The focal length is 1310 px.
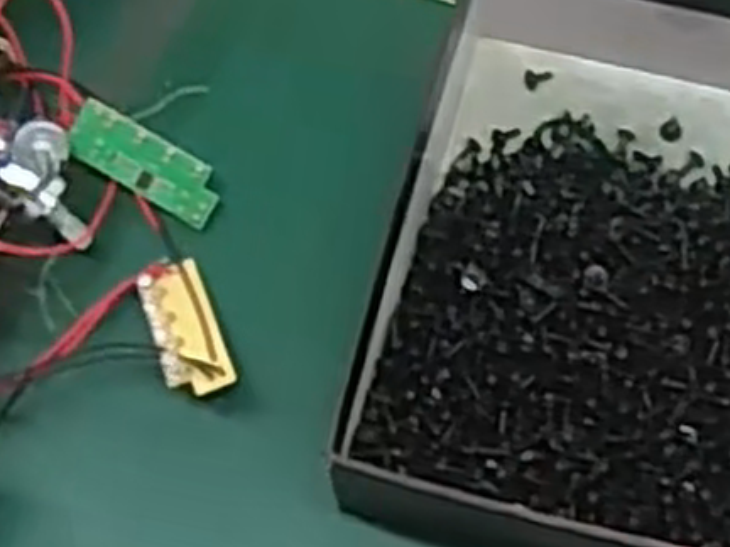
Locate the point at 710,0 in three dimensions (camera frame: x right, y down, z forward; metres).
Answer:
(0.098, -0.077, 0.364)

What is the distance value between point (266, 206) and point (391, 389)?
7.3cm

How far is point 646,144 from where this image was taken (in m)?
0.391

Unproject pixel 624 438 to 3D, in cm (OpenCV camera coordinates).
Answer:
(6.8, 4.3, 34.4)

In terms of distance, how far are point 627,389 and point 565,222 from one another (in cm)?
5.2

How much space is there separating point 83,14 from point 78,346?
115mm

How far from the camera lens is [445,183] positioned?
1.270 ft

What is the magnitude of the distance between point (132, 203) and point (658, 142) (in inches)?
6.21

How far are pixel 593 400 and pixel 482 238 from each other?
5.6 centimetres

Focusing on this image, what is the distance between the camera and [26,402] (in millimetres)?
369

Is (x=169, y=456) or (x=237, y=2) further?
(x=237, y=2)

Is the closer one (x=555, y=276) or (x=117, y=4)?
(x=555, y=276)

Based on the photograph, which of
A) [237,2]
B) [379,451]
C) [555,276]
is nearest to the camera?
[379,451]

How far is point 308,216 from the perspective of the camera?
1.269ft

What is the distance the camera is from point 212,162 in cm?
39.3

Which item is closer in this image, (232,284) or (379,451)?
(379,451)

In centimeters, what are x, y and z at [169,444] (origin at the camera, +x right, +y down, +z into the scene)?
(-5.2, 4.6, 36.0)

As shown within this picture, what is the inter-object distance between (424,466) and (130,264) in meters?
0.110

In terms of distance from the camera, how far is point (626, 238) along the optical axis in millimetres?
372

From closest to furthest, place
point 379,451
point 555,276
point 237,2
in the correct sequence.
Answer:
point 379,451
point 555,276
point 237,2

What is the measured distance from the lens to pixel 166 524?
0.355 metres

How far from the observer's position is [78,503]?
1.181 ft

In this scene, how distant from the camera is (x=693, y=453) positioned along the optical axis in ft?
1.116
